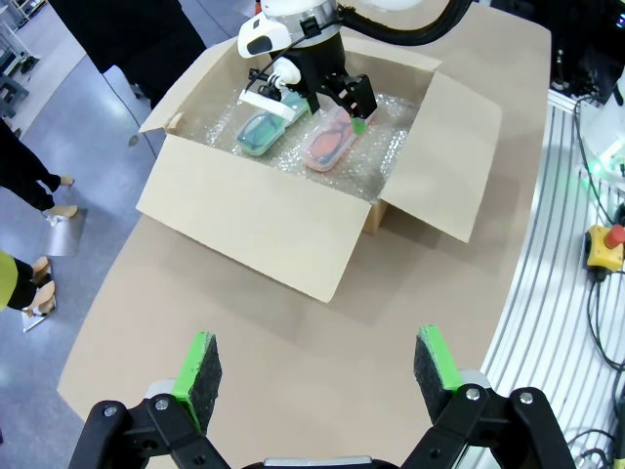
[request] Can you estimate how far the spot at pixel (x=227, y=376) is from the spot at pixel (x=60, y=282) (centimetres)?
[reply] The distance is about 162.5cm.
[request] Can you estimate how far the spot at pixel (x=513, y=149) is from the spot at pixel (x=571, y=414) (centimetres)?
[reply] The distance is about 49.6cm.
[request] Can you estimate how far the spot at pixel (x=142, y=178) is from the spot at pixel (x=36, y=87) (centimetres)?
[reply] The distance is about 194.1cm.
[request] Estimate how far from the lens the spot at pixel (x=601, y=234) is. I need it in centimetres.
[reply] Around 53.2cm.
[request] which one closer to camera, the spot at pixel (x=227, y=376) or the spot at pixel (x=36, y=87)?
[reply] The spot at pixel (x=227, y=376), it seems.
